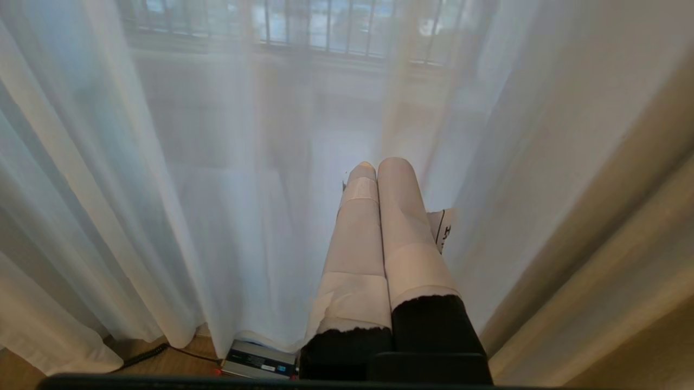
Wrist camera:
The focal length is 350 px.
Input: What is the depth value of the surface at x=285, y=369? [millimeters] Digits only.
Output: 1037
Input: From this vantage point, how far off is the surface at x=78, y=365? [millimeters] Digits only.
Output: 994
